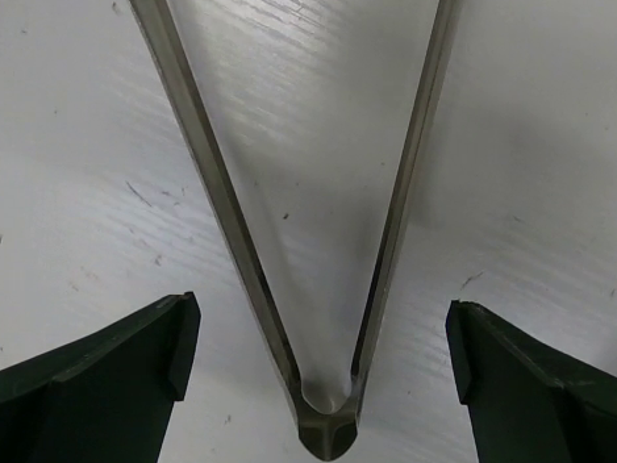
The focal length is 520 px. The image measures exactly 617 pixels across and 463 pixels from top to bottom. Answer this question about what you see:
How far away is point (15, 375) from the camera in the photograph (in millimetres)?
92

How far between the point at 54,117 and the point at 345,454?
0.163 meters

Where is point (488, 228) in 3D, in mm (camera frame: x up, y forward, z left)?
(1, 167, -60)

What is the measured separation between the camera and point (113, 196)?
0.178 m

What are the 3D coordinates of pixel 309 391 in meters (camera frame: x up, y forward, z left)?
(-0.062, 0.197, -0.001)

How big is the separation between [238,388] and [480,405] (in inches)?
4.17

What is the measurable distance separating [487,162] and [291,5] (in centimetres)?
7.5

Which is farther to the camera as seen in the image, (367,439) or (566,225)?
(367,439)

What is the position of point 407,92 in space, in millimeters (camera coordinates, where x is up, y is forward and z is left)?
(42, 156, -30)

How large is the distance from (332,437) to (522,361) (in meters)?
0.121

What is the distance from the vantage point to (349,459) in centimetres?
20.8

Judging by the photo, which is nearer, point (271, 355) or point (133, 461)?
point (133, 461)

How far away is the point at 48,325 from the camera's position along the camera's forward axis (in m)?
0.199

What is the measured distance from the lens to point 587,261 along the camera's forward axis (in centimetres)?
16.7

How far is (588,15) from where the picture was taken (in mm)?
143

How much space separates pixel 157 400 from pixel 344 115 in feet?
0.318

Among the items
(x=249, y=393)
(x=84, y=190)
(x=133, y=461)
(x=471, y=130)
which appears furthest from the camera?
(x=249, y=393)

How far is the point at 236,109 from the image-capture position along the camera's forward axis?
0.536 ft

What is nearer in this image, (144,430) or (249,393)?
(144,430)

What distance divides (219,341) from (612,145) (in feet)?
0.489

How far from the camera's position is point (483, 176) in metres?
0.162

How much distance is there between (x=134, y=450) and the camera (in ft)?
0.381

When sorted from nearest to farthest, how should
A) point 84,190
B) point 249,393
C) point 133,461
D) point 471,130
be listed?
point 133,461 < point 471,130 < point 84,190 < point 249,393
